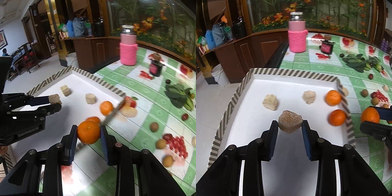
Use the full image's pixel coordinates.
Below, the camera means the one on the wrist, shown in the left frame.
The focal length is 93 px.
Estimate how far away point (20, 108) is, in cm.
24.6
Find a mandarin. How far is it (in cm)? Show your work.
Pixel: (89, 132)
Endpoints: (88, 120), (88, 144)
Size in pixels = 144 - 120 = 24 px
Actual size ≈ 2.9 cm
Depth = focal length · actual size / size in pixels = 93 · 2.9 / 24 = 11.2 cm
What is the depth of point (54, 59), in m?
2.789
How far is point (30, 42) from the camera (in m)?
2.752
